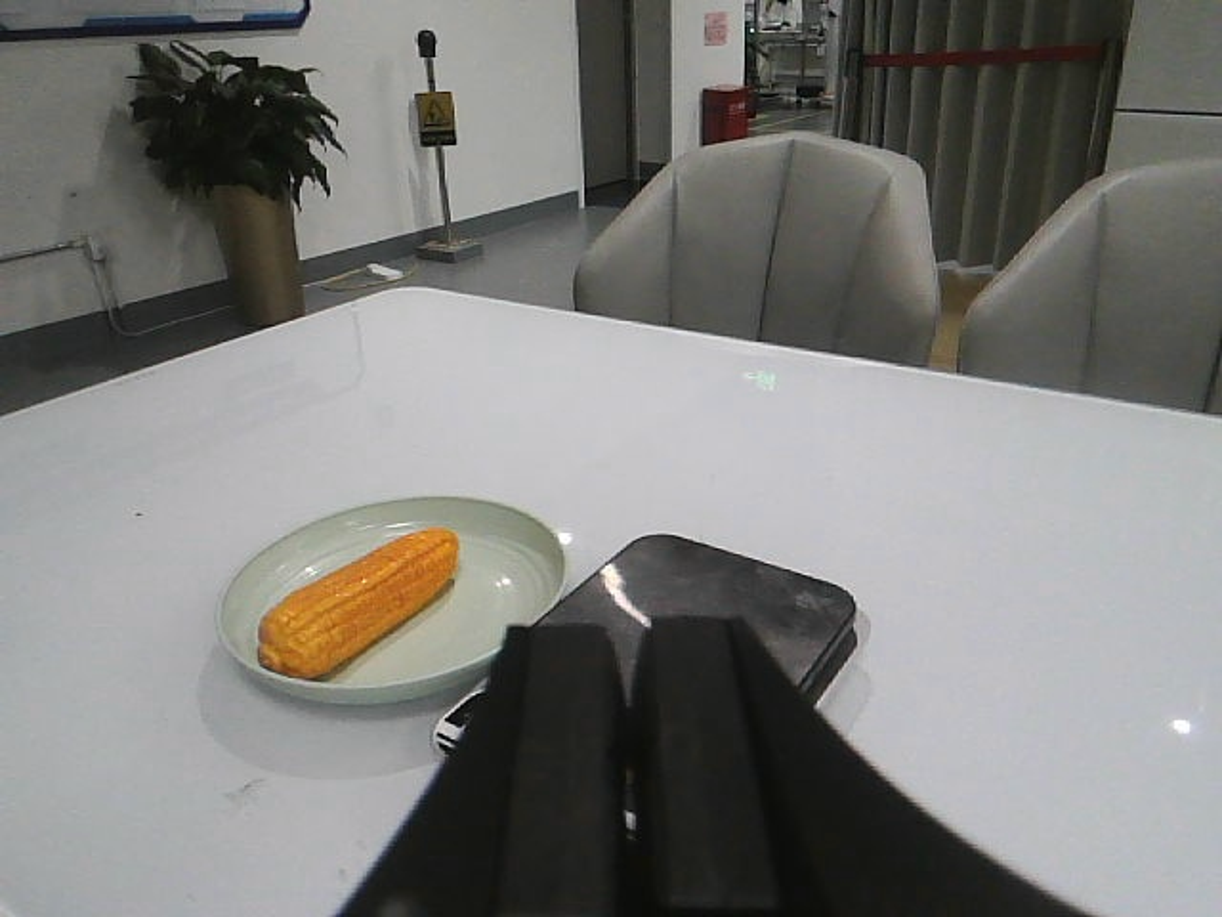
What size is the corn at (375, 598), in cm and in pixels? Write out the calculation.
Real size ≈ 12.5 cm
Edges: (260, 658), (457, 557)
Apparent size = √((457 − 260)² + (658 − 557)²) = 221 px
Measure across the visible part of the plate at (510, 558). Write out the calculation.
Real size ≈ 19.1 cm
Edges: (218, 636), (563, 567)
Apparent size = √((563 − 218)² + (636 − 567)²) = 352 px
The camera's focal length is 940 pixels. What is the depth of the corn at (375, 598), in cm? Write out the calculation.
Distance from the camera = focal length × real size / apparent size = 940 × 12.5 / 221 = 53.2 cm
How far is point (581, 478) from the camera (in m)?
0.715
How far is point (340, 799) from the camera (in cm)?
43.1
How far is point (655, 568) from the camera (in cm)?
52.4
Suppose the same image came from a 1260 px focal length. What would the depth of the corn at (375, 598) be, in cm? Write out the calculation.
Distance from the camera = focal length × real size / apparent size = 1260 × 12.5 / 221 = 71.3 cm
